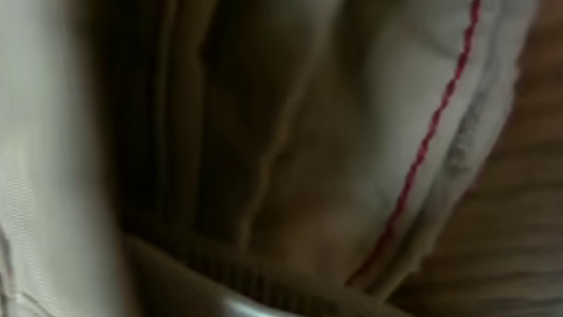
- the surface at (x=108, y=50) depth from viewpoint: 16.8 centimetres
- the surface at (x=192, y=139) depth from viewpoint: 16.5 centimetres
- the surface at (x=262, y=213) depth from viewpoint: 16.7 centimetres
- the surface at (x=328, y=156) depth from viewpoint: 15.9 centimetres
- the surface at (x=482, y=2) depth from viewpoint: 14.1 centimetres
